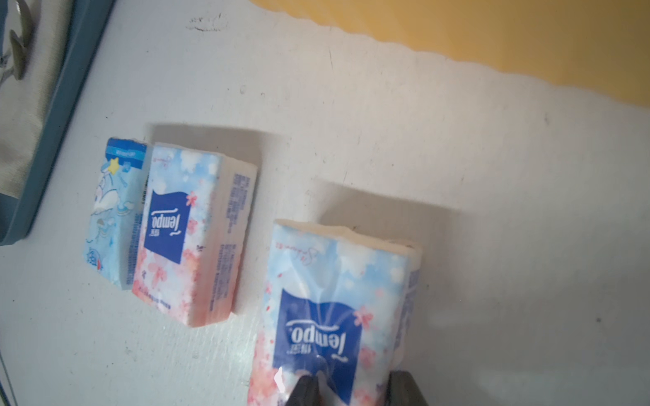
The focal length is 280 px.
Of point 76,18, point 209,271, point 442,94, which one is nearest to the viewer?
point 442,94

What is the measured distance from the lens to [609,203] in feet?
0.264

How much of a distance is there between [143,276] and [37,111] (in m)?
0.224

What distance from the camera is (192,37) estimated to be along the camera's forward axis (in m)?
0.178

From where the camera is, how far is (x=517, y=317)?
0.088 m

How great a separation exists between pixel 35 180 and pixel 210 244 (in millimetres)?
244

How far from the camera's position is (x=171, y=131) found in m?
0.179

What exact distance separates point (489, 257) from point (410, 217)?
0.095ft

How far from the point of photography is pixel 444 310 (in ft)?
0.321

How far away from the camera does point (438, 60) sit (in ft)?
0.347

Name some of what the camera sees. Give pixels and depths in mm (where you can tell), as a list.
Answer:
- pink tissue pack (332, 300): 88 mm
- storage box (521, 30)

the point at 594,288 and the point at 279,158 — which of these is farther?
the point at 279,158

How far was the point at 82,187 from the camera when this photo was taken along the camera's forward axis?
23.2 centimetres

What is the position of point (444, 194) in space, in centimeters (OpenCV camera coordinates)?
(4.4, -0.2, 10.1)

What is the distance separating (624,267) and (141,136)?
0.817ft

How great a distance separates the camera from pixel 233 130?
0.154 m

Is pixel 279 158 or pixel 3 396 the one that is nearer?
pixel 279 158

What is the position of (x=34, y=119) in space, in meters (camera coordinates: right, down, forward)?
(-0.254, -0.067, 0.252)
